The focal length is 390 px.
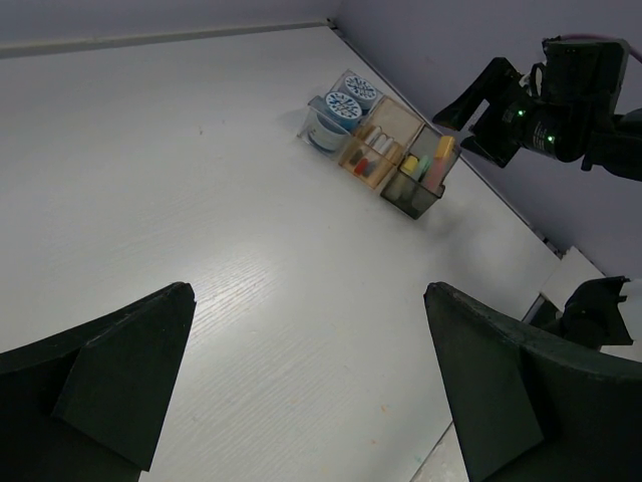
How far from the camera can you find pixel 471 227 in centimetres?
68.5

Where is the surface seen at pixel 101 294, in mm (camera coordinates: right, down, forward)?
(-222, 48, 389)

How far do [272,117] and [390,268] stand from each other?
0.306 metres

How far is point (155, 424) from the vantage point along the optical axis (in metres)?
0.119

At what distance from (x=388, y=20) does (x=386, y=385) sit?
2.466 feet

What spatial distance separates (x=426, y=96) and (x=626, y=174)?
20.71 inches

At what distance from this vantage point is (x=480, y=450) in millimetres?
101

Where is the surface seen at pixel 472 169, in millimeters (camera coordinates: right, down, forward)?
(307, -160, 807)

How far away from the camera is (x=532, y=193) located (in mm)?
783

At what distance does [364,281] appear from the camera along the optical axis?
0.528 m

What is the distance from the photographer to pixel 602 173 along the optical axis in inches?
27.07

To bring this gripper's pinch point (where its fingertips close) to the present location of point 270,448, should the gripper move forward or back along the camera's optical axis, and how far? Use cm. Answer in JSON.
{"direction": "forward", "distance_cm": 22.5}

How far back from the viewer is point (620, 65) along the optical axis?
1.213 feet

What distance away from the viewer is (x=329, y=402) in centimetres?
42.2

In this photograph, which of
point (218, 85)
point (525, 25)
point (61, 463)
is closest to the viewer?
point (61, 463)

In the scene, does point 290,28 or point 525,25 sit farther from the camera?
point 290,28

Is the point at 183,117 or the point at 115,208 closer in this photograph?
the point at 115,208

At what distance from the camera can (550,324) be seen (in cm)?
57.4

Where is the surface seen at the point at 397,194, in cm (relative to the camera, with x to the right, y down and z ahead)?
(11.6, -8.2, 61.9)

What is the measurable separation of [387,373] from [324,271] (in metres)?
0.147

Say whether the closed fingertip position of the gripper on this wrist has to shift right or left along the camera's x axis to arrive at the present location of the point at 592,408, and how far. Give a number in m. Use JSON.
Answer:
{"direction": "right", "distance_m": 0.046}

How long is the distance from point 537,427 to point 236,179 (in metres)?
0.504

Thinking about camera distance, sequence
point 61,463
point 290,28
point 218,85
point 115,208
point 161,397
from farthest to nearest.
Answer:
point 290,28 → point 218,85 → point 115,208 → point 161,397 → point 61,463

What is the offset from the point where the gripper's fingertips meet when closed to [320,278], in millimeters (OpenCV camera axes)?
(1, 24, 353)

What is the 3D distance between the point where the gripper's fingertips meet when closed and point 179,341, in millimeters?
50

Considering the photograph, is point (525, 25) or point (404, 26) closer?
point (525, 25)

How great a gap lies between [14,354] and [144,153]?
470 mm
